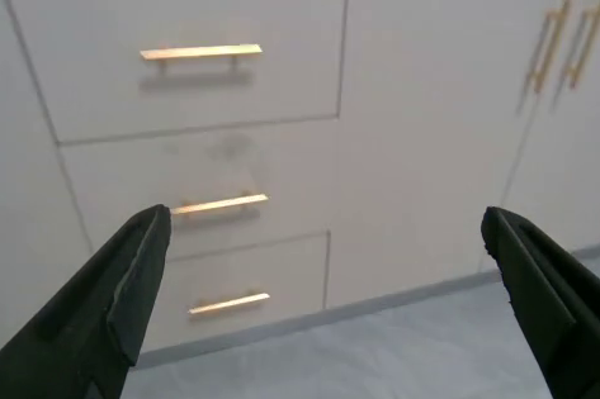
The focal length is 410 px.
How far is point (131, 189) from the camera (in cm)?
59.0
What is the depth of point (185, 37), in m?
0.503
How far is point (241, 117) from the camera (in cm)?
58.7
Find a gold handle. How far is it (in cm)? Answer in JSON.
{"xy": [572, 70], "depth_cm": 75.1}
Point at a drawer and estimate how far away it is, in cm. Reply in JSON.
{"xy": [116, 94], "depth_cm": 51.3}
